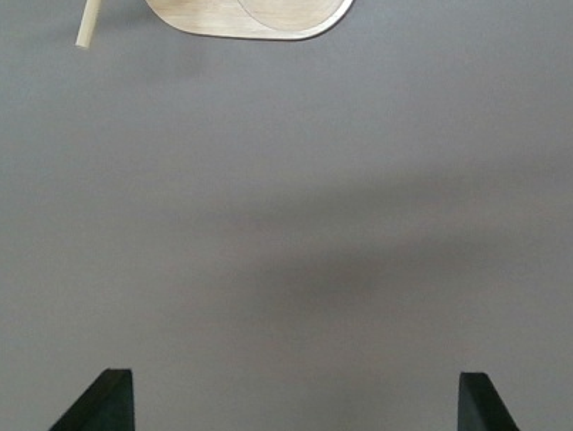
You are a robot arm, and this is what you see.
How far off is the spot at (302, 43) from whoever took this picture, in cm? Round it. Estimated at 53 centimeters.
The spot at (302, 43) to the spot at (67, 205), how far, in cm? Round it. It comes to 31 centimeters.
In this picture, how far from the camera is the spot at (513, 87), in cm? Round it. Approximately 52 centimeters.
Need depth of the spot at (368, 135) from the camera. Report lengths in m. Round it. Its depth is about 0.55 meters.
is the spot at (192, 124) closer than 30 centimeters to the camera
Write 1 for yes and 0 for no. 0
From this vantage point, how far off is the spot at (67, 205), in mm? The spot at (67, 205) sits about 614 millimeters away.
